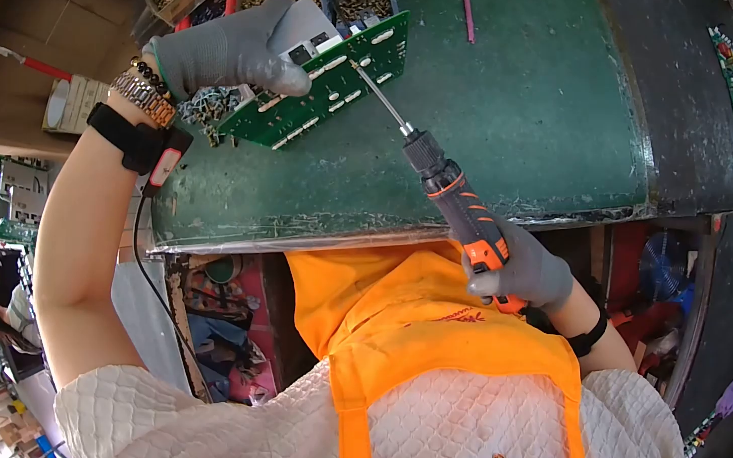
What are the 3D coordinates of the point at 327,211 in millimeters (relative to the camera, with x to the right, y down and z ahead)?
(-48, -22, 387)

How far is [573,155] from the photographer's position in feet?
1.133

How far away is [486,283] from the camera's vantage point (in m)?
0.276

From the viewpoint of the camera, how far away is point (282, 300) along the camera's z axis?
2.868 feet

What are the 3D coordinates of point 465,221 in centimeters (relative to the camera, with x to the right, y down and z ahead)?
(9.3, -0.7, 28.3)

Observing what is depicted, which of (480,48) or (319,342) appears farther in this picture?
(319,342)

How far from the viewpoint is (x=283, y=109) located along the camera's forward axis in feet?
0.910

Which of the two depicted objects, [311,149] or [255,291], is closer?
[311,149]

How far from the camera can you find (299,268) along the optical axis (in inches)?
21.04

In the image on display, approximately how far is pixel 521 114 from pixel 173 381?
71.2 cm

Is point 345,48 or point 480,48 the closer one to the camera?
point 345,48

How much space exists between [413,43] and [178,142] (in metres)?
0.314

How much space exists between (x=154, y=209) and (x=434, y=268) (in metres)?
0.468

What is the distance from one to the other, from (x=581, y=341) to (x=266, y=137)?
43.5 cm

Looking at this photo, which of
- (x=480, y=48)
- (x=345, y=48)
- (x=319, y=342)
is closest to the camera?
(x=345, y=48)

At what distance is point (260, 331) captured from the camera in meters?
0.844

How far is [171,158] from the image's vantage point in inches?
9.25

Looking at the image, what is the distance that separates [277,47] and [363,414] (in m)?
0.310

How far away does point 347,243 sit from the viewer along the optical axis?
0.394m

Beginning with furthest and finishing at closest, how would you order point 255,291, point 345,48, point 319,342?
point 255,291 > point 319,342 > point 345,48

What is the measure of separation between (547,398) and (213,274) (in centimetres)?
71.8

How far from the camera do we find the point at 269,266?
0.838 metres

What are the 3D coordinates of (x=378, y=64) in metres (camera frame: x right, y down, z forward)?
(0.015, -0.170, 0.289)
